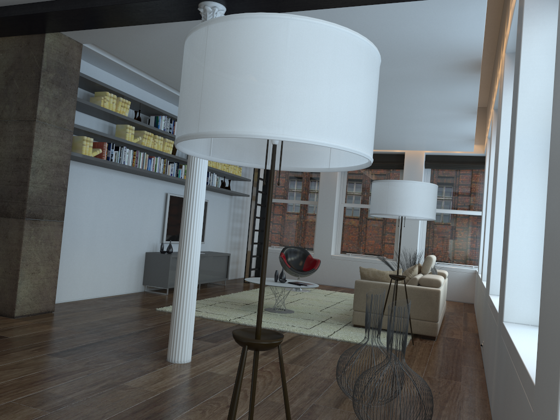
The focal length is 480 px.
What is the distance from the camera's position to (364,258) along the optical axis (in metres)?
10.4

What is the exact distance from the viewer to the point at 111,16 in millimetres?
4369

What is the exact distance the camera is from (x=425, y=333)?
18.4 ft

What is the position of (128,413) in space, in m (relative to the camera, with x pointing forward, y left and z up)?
(2.75, 0.86, -1.15)

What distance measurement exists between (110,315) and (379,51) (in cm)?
404

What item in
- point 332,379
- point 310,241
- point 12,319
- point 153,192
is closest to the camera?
point 332,379

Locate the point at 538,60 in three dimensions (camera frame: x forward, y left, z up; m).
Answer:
(2.93, -1.56, 0.90)

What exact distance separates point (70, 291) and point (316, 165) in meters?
5.02

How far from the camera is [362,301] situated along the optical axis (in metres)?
5.88

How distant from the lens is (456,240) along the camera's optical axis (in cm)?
1009

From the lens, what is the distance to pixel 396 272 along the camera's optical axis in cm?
588

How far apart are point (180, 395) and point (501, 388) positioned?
1.91 metres

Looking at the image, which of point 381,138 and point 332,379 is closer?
point 332,379

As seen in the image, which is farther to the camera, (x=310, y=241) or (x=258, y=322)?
(x=310, y=241)

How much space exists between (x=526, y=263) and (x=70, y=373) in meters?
3.04

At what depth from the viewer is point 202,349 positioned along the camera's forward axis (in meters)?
4.30

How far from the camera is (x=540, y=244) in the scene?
112 inches

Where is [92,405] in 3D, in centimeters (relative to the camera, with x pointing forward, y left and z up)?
(281, 109, -113)

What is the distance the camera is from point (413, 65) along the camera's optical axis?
17.1 ft

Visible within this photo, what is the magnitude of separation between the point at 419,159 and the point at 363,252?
2.36 meters

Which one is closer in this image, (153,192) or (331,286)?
(153,192)

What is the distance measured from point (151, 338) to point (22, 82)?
2965 millimetres

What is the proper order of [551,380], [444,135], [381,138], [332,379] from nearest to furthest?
[551,380], [332,379], [444,135], [381,138]
